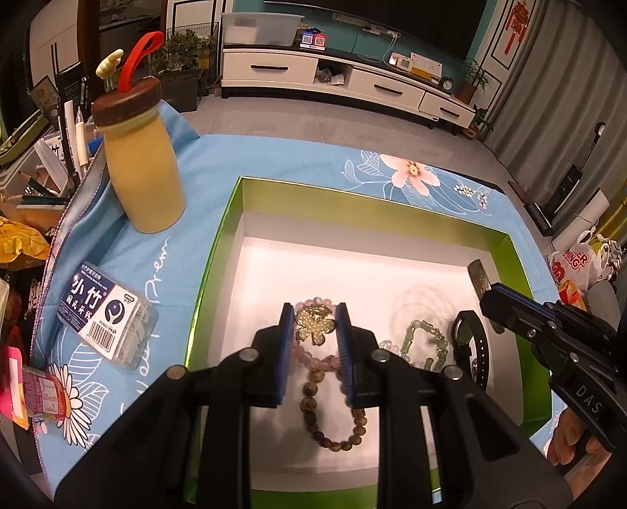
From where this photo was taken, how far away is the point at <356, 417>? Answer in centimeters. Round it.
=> 15
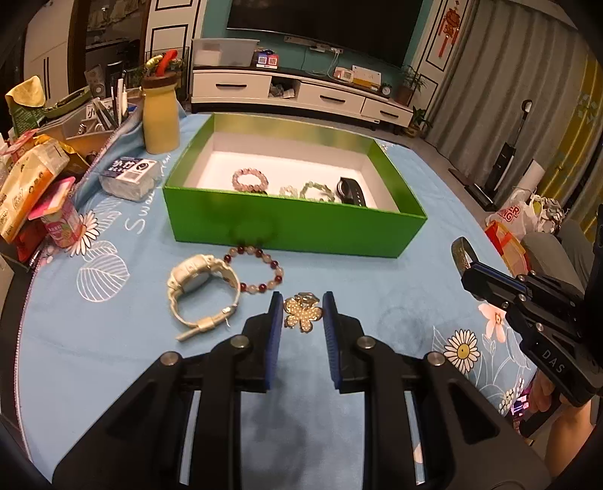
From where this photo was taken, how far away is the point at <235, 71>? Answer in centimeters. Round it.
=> 131
